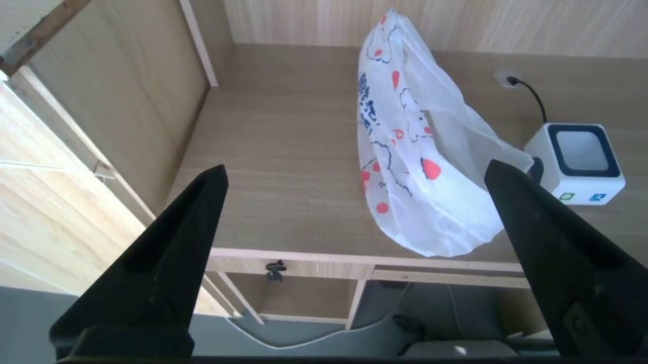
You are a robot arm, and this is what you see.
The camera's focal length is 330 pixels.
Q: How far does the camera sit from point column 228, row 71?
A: approximately 67.2 centimeters
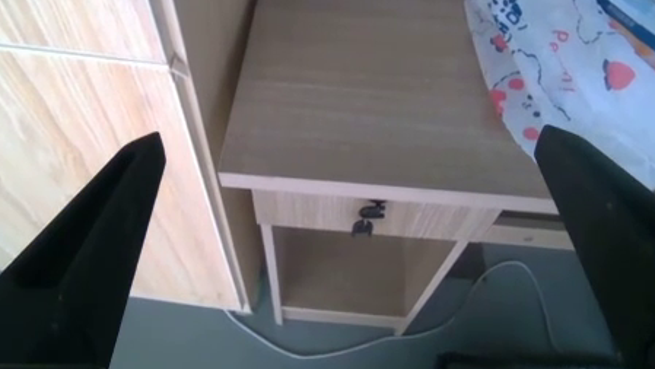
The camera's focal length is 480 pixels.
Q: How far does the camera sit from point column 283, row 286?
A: approximately 101.5 centimeters
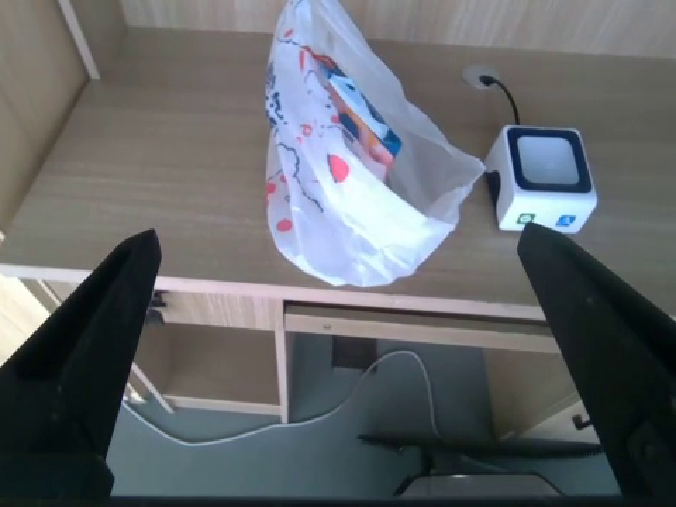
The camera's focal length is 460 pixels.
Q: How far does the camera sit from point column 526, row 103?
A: approximately 71.1 centimeters
